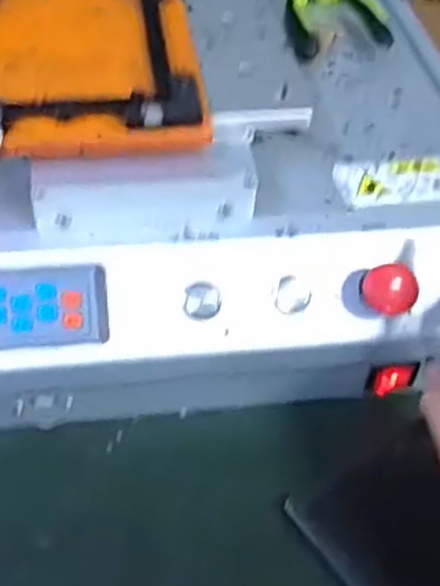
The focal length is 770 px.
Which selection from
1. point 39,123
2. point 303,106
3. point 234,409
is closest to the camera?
point 39,123

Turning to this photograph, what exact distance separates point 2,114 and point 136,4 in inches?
5.99

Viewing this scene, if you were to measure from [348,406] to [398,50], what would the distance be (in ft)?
0.859

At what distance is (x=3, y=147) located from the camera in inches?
15.24

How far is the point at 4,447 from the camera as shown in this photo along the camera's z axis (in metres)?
0.465

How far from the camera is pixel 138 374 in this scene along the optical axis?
42.5 centimetres

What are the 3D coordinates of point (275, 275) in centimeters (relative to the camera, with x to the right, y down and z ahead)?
(3.0, -1.0, 42.0)

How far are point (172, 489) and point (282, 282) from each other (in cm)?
13.9

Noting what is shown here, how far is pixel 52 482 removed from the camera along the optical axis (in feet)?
1.491

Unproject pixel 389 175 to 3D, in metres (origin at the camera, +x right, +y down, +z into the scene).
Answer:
(0.102, -0.071, 0.463)

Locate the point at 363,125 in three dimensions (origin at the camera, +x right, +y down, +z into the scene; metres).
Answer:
(0.092, -0.107, 0.491)

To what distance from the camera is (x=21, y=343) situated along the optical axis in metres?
0.401

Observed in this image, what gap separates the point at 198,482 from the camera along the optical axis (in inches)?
18.11

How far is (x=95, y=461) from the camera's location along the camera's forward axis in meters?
0.462

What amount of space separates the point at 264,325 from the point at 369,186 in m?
0.110

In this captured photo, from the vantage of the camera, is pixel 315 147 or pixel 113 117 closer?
pixel 113 117

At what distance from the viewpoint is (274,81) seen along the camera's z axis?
1.480 feet

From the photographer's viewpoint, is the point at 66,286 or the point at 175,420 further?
the point at 175,420

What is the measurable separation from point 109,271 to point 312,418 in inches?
6.60

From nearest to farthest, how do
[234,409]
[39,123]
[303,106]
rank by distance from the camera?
[39,123] < [303,106] < [234,409]

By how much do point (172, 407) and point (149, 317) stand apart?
0.304 feet

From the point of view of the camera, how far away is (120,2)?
49.1 centimetres
